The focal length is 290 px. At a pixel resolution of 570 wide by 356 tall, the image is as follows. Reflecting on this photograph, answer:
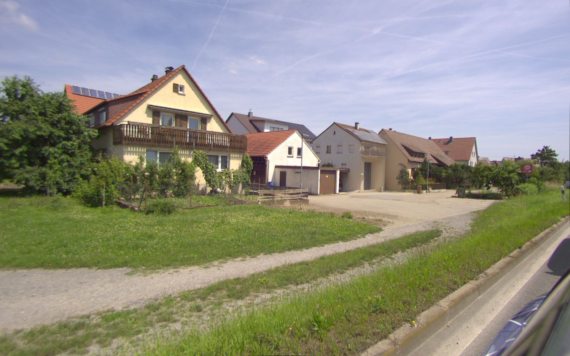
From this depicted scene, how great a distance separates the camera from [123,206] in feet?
45.3

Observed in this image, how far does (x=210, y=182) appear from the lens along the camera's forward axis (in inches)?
810

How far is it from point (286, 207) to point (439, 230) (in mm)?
7753

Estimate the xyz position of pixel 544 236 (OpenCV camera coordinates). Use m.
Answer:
(6.01, 1.35, 6.72)

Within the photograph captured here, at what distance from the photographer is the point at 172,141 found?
64.0 feet

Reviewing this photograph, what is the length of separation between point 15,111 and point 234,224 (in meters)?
16.5

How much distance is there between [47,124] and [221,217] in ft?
45.9

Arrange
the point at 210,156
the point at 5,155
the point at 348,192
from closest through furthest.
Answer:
1. the point at 5,155
2. the point at 210,156
3. the point at 348,192

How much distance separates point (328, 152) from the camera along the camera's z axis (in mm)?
45736

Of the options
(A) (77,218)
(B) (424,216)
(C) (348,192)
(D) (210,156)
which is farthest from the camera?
(C) (348,192)

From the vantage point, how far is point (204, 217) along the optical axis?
34.6ft

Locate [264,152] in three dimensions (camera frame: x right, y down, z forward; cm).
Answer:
(-178, -227, 3087)

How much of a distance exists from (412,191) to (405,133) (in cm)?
2862

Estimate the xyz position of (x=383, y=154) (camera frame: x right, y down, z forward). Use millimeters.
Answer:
(16174, -3053, 46644)

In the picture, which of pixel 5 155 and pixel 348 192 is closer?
pixel 5 155

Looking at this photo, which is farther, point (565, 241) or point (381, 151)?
point (381, 151)

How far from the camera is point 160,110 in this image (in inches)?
833

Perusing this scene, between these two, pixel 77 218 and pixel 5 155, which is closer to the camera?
pixel 77 218

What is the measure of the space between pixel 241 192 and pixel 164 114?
785 centimetres

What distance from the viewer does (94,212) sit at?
11.9 metres

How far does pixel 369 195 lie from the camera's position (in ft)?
96.4

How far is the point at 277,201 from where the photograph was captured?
16.7 m

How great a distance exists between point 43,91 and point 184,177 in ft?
32.4
